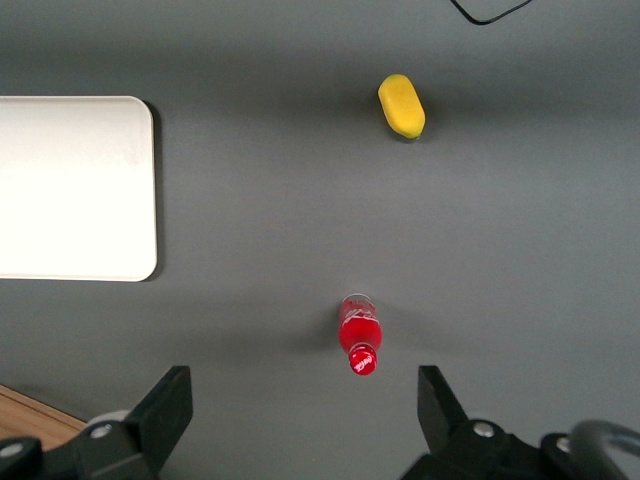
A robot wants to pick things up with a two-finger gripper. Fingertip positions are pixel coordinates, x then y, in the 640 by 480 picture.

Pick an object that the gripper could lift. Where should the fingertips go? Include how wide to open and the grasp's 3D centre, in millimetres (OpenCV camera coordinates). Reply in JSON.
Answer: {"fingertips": [[337, 349], [383, 341]], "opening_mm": 50, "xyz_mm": [39, 113, 415]}

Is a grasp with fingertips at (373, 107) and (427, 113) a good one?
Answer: Yes

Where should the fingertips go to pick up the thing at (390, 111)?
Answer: [[372, 92], [427, 128]]

